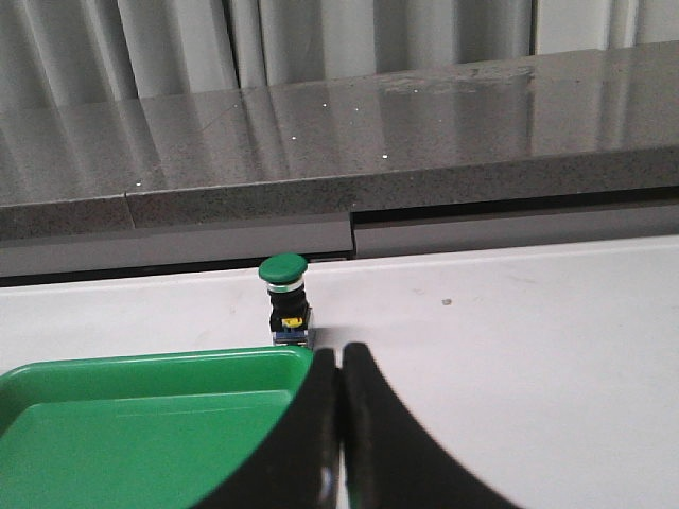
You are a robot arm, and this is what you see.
1. Work out how far the spot at pixel [286, 458] is from the camera's viewpoint. In inches, please. Tell me briefly.
That's 2.8in.
2. which one closer to camera, the spot at pixel [94, 299] or the spot at pixel [609, 411]? Tell me briefly.
Going with the spot at pixel [609, 411].
3. camera to the spot at pixel [92, 16] longer than camera to the spot at pixel [132, 443]? True or false?
true
4. Estimate the distance from the camera to the spot at pixel [424, 245]. In inches, please. Tell me briefly.
Roughly 22.0in.
5. Give me the depth of the spot at pixel [619, 457]. In inches, please. Tell me briefly.
I'd say 12.1in.
6. Could you work out the distance between the spot at pixel [92, 16] and the spot at pixel [286, 458], in inches? Tell me briefly.
About 47.6in apart.
